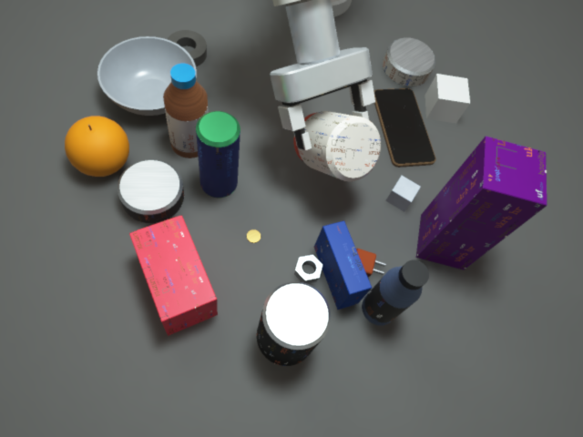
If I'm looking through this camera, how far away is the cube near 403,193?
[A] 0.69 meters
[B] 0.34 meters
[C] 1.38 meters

A

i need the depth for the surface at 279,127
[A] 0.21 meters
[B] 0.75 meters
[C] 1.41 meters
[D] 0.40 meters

B

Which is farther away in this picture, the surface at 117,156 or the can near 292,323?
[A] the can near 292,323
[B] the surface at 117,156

B

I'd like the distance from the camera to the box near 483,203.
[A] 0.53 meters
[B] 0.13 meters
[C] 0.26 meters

A

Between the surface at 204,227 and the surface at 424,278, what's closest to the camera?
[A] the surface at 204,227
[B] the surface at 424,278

B

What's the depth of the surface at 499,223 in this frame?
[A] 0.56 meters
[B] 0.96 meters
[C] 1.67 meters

A

